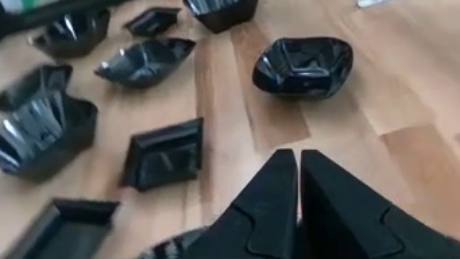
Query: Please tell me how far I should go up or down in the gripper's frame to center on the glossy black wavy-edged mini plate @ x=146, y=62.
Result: down by 8.2 centimetres
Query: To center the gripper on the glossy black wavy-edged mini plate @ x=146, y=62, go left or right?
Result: left
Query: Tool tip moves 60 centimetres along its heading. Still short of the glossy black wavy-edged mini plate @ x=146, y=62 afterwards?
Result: no
